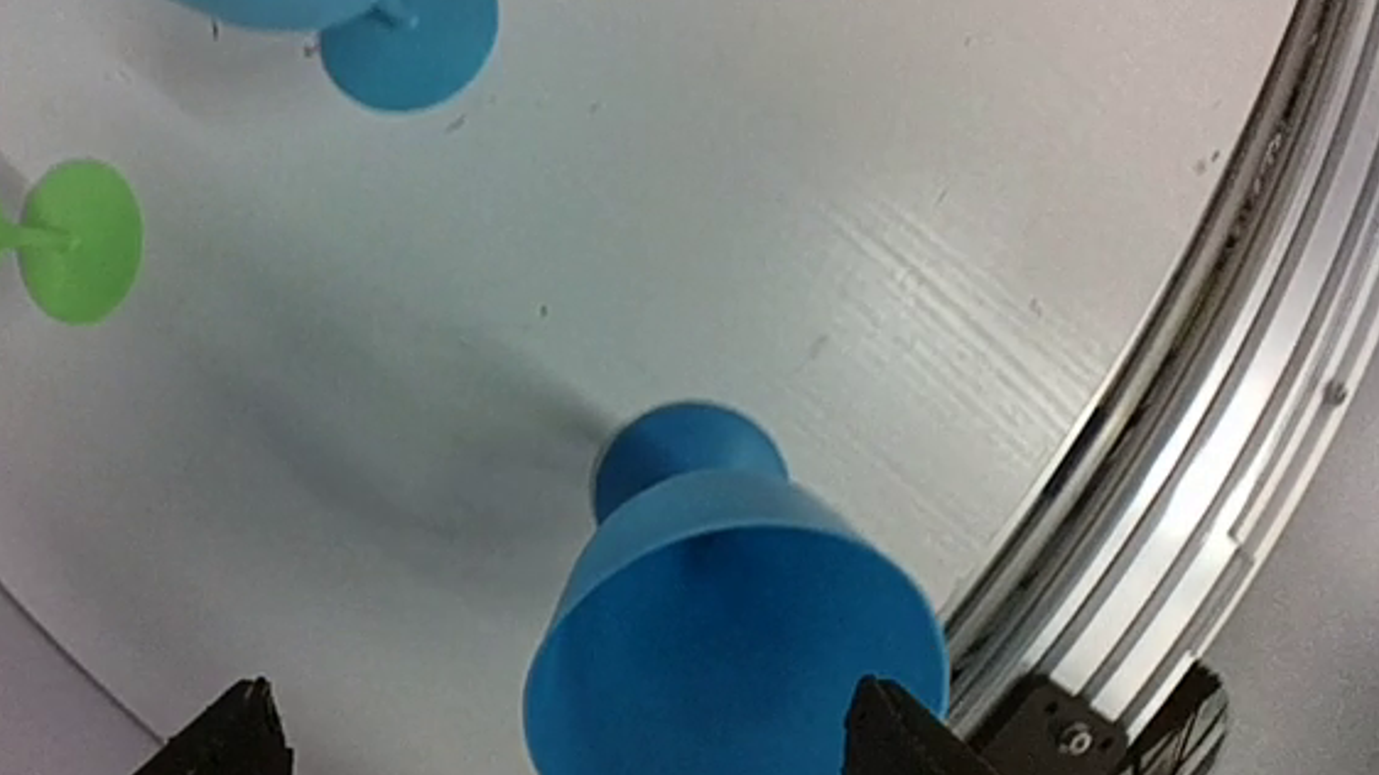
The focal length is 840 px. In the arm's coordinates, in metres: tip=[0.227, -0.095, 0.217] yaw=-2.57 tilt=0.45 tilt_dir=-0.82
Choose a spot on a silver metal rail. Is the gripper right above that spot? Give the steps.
Silver metal rail: pixel (1259, 378)
Going straight down, the gripper lands at: (623, 443)
Error right in the image ~ 0.281 m
Error up in the image ~ 0.020 m
Image right, in the arm's axes = (cos(yaw), sin(yaw)) = (cos(-2.57), sin(-2.57)) = (-0.841, -0.541)
Image up, in the arm's axes = (-sin(yaw), cos(yaw)) = (0.541, -0.841)
Move = error right * image right + error up * image up = 0.281 * (-0.841, -0.541) + 0.020 * (0.541, -0.841) = (-0.226, -0.169) m
Target = tip + move = (0.227, -0.095) + (-0.226, -0.169) = (0.001, -0.264) m
Length of the move = sqrt((-0.226)**2 + (-0.169)**2) = 0.282 m
Lined up (within 0.02 m)? 0.282 >= 0.02, so no
